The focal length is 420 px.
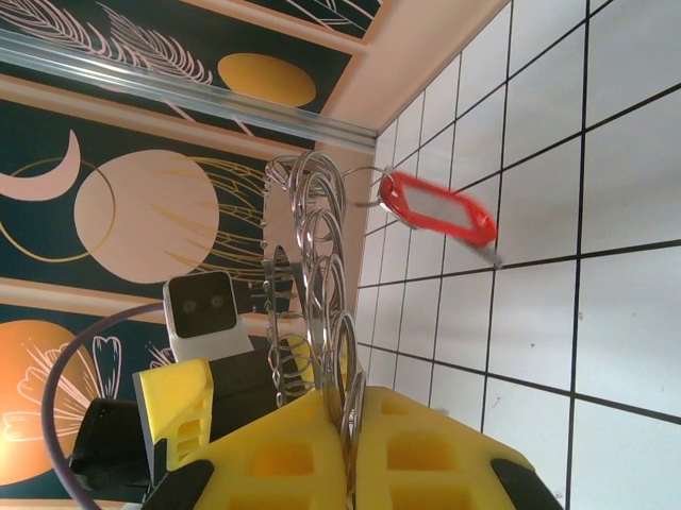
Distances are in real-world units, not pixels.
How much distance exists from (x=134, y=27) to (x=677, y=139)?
72.9cm

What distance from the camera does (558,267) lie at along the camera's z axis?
32.8cm

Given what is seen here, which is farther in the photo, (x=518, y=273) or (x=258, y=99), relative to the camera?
(x=258, y=99)

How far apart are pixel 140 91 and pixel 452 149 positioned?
2.011ft

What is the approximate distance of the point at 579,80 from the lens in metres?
0.339

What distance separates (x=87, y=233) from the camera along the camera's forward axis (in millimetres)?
753

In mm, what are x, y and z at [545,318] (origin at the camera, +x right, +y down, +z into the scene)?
(163, 47, 333)

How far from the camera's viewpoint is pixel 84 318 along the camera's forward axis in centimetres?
73.7

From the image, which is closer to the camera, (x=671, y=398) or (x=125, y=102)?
(x=671, y=398)

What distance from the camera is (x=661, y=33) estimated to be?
27.7cm

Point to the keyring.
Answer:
(314,244)

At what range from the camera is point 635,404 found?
0.823 ft

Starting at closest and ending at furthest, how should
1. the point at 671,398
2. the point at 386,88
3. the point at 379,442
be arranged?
the point at 379,442, the point at 671,398, the point at 386,88

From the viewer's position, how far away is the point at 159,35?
0.670 meters

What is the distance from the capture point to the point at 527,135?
0.391 meters

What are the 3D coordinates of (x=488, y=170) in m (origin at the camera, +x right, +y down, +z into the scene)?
(0.157, -0.094, 0.442)

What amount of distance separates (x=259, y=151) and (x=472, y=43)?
18.46 inches

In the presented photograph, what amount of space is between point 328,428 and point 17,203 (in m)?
0.873
